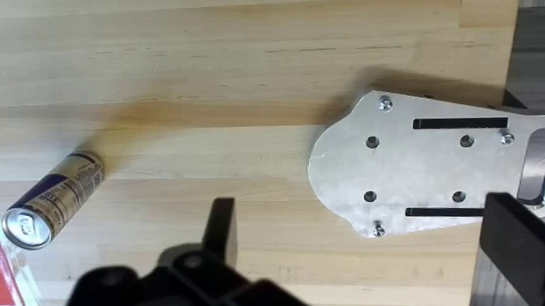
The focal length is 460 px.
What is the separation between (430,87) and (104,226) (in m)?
0.444

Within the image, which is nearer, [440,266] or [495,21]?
[495,21]

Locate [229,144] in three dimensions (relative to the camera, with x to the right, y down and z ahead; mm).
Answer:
(-50, -10, 543)

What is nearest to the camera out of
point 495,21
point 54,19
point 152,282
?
point 152,282

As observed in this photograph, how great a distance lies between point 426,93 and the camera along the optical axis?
1.637 feet

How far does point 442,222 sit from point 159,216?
351 mm

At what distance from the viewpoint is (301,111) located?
0.518 metres

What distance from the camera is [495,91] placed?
19.33 inches

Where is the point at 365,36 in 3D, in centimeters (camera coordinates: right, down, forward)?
(9.5, -11.9, 47.7)

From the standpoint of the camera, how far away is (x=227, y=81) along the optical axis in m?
0.510

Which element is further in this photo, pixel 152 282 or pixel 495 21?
pixel 495 21

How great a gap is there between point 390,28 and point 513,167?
20.9cm

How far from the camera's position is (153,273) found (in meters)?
0.118

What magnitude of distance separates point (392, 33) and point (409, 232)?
23.8 cm

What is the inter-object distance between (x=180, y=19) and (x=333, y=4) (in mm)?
159

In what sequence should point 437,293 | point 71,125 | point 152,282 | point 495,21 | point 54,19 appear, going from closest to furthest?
point 152,282 < point 495,21 < point 54,19 < point 71,125 < point 437,293

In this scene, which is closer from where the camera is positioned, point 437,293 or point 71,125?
point 71,125

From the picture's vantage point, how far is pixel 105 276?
0.349 feet

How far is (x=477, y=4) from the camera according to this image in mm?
456

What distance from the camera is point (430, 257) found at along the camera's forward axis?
0.581m

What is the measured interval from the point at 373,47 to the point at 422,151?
128 millimetres

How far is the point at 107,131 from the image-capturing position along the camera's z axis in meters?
0.552

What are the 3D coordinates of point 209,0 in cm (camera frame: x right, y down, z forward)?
(-6.5, -15.6, 47.6)
